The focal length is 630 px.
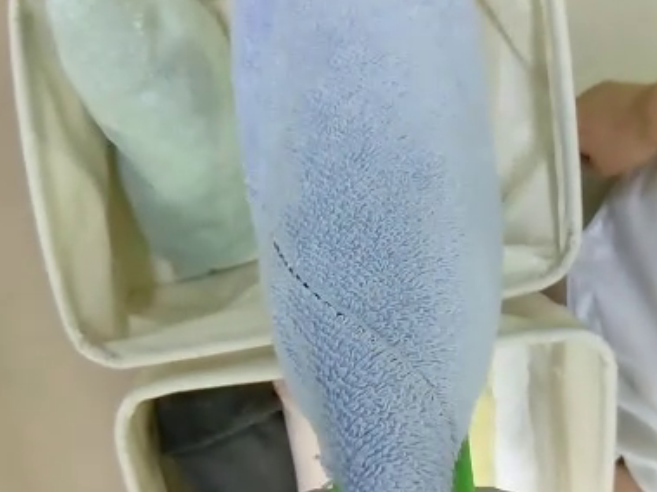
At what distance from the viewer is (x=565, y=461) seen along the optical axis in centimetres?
38.2

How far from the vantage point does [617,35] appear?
1.27m

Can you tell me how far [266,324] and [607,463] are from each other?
0.22m

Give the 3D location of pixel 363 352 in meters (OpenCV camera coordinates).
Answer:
(0.006, 0.019, 0.108)

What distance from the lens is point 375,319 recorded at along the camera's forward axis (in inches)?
4.29

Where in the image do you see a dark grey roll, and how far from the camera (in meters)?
[224, 453], 0.368 meters

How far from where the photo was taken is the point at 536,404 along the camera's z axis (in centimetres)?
41.8

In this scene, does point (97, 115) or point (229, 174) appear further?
point (229, 174)

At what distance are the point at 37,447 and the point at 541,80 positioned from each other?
462 mm

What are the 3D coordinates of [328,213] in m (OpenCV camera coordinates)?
(0.000, -0.006, 0.111)

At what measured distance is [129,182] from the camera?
1.203 feet

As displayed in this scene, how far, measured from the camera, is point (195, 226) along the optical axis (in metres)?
0.37

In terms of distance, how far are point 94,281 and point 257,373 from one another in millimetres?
103

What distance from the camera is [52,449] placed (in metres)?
0.46

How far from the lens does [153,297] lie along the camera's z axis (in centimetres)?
41.2

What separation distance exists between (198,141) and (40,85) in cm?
8.9

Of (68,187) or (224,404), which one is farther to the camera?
(224,404)

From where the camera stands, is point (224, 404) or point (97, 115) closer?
point (97, 115)
